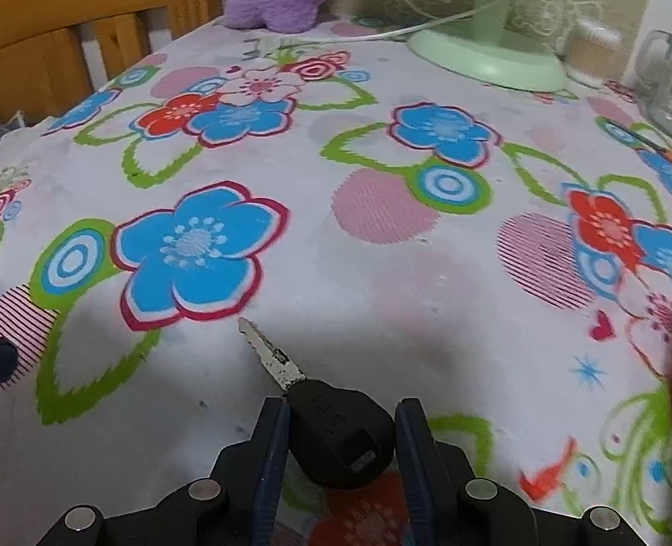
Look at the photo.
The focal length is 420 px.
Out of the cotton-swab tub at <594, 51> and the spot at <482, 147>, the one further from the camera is the cotton-swab tub at <594, 51>.
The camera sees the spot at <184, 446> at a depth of 12 centimeters.
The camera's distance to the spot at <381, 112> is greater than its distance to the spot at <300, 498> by 16 centimeters.
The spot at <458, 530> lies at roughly 7 centimeters from the camera.
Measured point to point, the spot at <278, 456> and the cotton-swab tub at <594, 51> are 49 centimeters apart.
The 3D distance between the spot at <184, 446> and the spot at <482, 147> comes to 24 centimeters.
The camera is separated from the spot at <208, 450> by 12 centimeters.
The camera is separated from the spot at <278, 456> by 9 centimeters.
